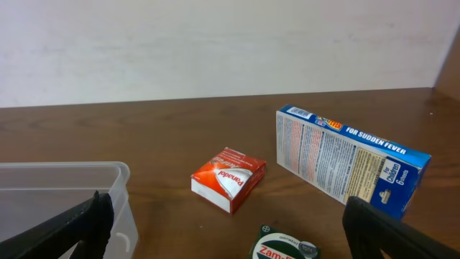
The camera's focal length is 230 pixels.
in the image, relative to the blue carton seen at (348,160), is the red Panadol box seen at (229,178) left or right? Answer: Left
To place the blue carton seen at (348,160) at the green Zam-Buk tin seen at (283,247), would a person move it down or up in the picture? Answer: Down
Compared to the green Zam-Buk tin seen at (283,247), is the red Panadol box seen at (229,178) down or up on screen? Answer: Up
